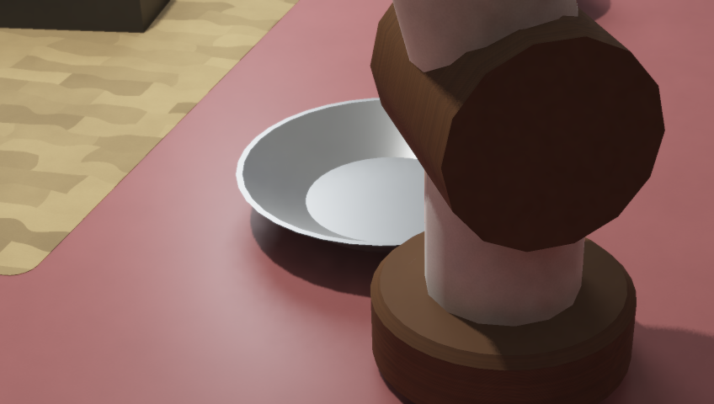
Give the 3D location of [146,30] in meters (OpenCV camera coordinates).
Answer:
(-0.144, -0.117, 0.841)

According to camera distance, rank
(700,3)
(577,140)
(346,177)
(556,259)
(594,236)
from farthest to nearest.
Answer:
(700,3)
(346,177)
(594,236)
(556,259)
(577,140)

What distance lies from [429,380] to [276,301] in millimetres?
107

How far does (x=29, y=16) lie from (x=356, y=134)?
29.8cm

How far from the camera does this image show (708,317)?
537 mm

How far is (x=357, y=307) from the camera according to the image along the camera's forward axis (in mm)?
552

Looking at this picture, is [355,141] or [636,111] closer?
[636,111]

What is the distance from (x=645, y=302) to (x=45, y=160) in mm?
336

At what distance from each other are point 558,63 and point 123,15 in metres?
0.487

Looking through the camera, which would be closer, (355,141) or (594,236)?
(594,236)

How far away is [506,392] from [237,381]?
0.114 metres

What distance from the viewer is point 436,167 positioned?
42.5 cm

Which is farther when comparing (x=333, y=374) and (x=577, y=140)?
(x=333, y=374)

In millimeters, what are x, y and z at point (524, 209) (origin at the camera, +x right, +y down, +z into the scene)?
(59, 3, 435)

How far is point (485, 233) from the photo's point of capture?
0.435m

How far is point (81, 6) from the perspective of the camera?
0.835 m

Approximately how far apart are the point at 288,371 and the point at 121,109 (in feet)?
0.911

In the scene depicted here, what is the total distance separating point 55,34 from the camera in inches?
33.11

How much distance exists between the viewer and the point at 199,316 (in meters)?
0.550

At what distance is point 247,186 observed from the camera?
1.984 ft

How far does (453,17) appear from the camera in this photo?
413mm

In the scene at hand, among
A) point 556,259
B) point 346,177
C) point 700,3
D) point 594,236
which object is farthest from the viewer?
point 700,3

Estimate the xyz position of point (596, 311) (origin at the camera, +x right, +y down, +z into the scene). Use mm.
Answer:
(94, 43, 484)
